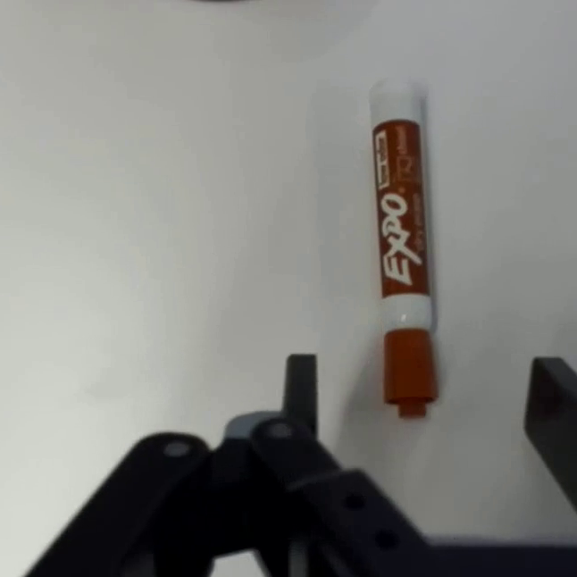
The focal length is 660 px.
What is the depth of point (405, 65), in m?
0.257
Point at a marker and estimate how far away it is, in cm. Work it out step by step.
Location: (393, 97)
Edges: (395, 81), (412, 417)
Size in the image = √((412 - 395)² + (417 - 81)²) = 336 px
Actual size ≈ 12.5 cm
Depth = focal length × actual size / size in the image = 660 × 12.5 / 336 = 24.6 cm
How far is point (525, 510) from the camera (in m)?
0.215
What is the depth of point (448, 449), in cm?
21.9
